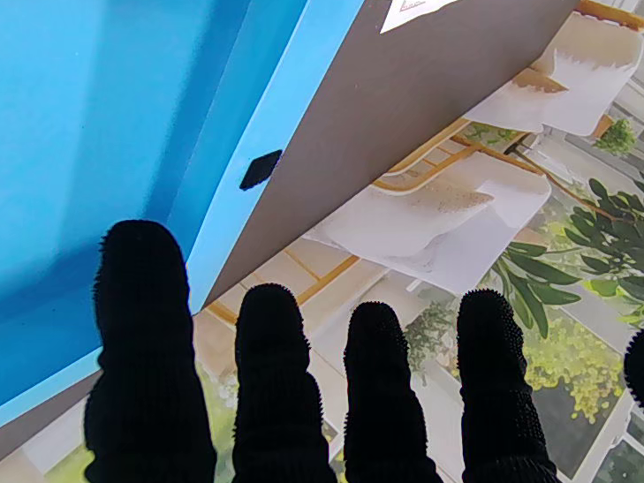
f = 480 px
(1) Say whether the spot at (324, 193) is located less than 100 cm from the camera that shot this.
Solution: yep
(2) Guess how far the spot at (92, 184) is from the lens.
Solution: 27.1 cm
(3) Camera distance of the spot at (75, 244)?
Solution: 30.0 cm
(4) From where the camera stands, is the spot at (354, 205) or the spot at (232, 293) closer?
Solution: the spot at (232, 293)
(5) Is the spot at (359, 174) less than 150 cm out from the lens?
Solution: yep
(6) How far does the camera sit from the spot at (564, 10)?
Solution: 79.6 cm
